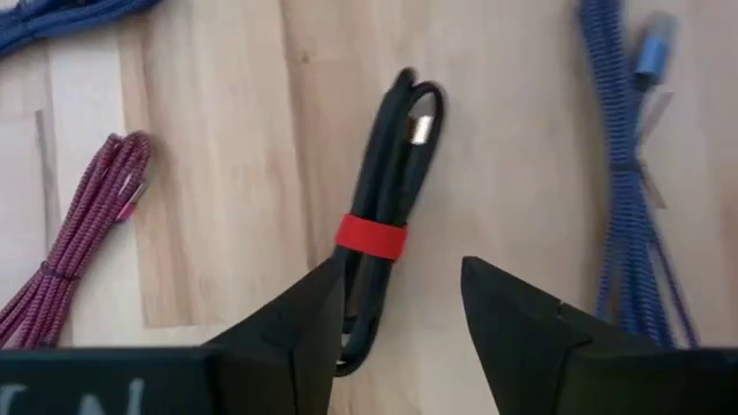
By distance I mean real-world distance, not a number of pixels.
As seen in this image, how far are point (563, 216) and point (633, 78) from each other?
0.067 metres

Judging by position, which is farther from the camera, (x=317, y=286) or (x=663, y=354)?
(x=317, y=286)

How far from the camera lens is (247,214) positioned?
186mm

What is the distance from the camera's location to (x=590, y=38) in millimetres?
163

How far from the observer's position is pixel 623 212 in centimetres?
15.5

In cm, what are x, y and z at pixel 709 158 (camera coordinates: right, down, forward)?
(14.8, -2.3, 16.2)

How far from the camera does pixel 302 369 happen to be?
6.4 cm

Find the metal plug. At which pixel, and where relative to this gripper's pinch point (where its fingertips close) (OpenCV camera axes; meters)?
(423,127), offset (0.013, -0.056, 0.055)

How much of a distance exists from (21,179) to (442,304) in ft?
0.766

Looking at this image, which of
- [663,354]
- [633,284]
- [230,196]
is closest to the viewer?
[663,354]

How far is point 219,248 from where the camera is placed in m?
0.187

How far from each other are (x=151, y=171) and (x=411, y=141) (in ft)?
0.443

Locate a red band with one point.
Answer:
[371,235]

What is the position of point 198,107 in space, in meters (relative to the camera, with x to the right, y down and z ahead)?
(-0.089, -0.053, 0.190)

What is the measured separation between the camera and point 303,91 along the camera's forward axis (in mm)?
184

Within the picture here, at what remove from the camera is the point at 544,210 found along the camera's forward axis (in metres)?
0.169

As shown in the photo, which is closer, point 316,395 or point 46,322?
point 316,395

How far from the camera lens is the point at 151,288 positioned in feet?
0.625
